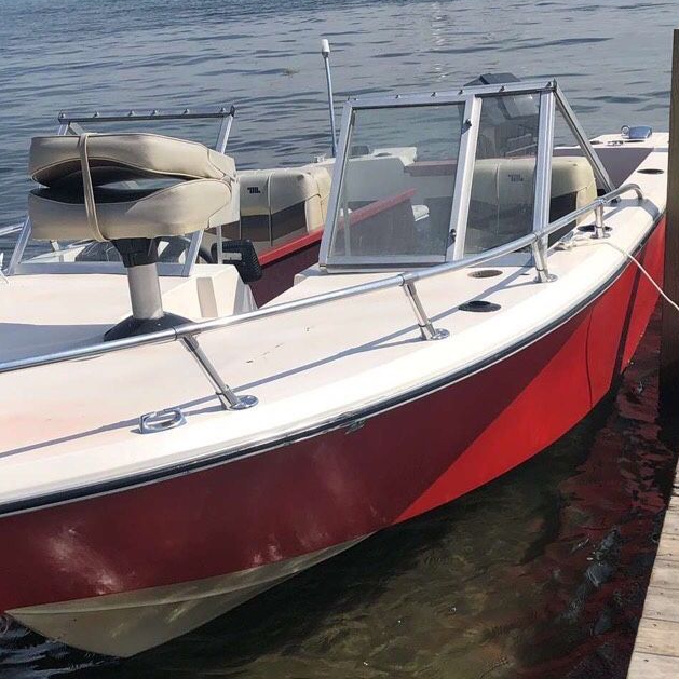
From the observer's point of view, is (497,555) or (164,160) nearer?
(164,160)

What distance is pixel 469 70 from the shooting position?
996 inches

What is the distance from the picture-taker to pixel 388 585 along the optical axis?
5463mm

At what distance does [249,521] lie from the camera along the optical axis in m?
4.49

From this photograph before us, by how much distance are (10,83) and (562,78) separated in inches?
557

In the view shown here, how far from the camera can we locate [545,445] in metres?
6.01

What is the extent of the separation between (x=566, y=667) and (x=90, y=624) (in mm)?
1907

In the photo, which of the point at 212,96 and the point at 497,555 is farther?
the point at 212,96

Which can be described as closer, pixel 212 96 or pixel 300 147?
pixel 300 147

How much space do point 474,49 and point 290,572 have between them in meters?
26.1

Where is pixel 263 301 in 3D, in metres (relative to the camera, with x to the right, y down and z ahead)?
(-0.45, -0.22, 7.13)

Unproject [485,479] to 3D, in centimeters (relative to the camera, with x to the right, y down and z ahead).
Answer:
(69, 66, 556)

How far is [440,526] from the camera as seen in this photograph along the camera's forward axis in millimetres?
5935

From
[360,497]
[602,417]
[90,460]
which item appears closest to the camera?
[90,460]

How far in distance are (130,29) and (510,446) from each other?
45.4 metres

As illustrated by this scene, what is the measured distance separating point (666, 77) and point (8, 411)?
19106 mm

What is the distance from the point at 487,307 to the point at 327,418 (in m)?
1.25

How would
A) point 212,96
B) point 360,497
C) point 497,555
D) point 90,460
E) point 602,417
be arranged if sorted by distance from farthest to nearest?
1. point 212,96
2. point 602,417
3. point 497,555
4. point 360,497
5. point 90,460

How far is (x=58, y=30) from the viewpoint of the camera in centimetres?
5155

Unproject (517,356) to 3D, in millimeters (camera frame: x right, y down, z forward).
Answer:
(798, 78, 5290)

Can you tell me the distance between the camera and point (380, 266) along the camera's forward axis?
6105 mm

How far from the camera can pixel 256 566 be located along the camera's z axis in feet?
15.2

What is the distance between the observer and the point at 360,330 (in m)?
5.19
